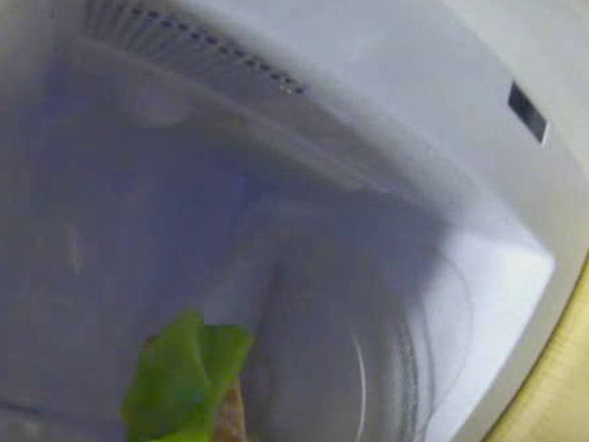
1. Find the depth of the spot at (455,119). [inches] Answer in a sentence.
Seen from the camera, the spot at (455,119) lies at a depth of 3.8 in.
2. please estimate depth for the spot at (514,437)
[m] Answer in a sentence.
From where the picture was taken, the spot at (514,437) is about 0.149 m away.
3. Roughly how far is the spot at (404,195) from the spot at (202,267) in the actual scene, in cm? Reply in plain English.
Straight-line distance, the spot at (404,195) to the spot at (202,267): 18.7 cm.
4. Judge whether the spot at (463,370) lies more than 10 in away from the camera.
No.
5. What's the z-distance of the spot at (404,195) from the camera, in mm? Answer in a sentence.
In camera coordinates, the spot at (404,195) has a depth of 162 mm.
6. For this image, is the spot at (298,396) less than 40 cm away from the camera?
Yes.
